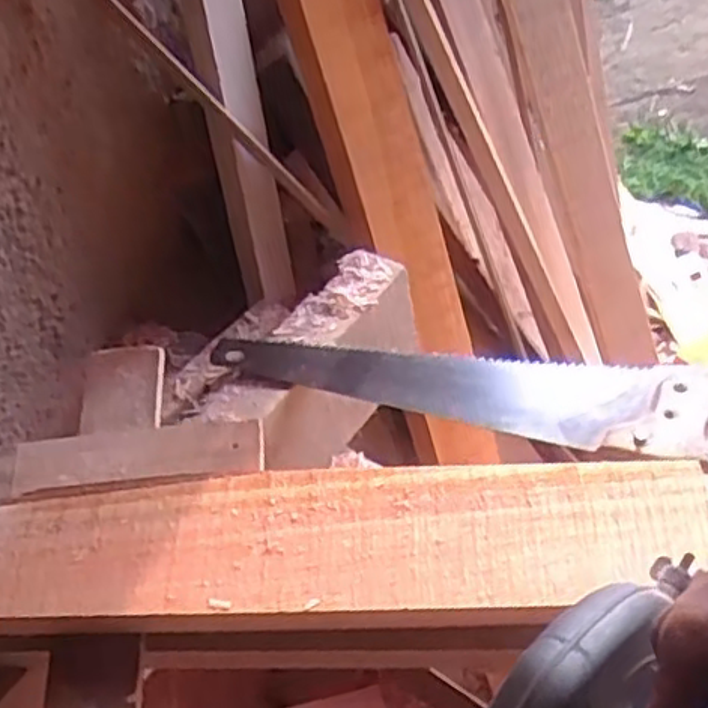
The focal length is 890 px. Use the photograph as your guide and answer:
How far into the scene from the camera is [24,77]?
840 mm

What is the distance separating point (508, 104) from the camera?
1.234 meters

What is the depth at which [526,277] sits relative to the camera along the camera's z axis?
1.307m

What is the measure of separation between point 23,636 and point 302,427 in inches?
12.80

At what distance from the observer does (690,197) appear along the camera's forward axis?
2237mm

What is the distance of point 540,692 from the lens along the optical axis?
0.336 m

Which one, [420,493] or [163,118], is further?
[163,118]

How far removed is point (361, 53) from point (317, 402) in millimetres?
398

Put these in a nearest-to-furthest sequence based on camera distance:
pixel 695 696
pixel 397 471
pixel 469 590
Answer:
1. pixel 695 696
2. pixel 469 590
3. pixel 397 471

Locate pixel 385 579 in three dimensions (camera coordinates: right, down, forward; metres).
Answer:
(0.021, 0.150, 0.581)

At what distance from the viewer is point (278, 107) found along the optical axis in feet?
3.435

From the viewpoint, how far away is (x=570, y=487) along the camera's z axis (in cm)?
61.6

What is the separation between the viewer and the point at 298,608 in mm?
573

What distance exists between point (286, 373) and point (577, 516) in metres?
0.306

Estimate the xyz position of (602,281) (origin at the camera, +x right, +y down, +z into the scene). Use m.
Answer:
(0.343, -0.098, 1.225)

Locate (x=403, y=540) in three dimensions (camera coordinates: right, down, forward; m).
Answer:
(0.034, 0.127, 0.599)

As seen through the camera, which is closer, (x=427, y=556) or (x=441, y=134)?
(x=427, y=556)

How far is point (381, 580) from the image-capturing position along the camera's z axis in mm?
580

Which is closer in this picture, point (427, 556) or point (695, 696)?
point (695, 696)

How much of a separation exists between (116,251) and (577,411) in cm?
52.8

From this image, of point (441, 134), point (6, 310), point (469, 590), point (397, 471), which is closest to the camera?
point (469, 590)

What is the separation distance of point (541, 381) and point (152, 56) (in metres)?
0.495

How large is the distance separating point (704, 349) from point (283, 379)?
0.978 meters
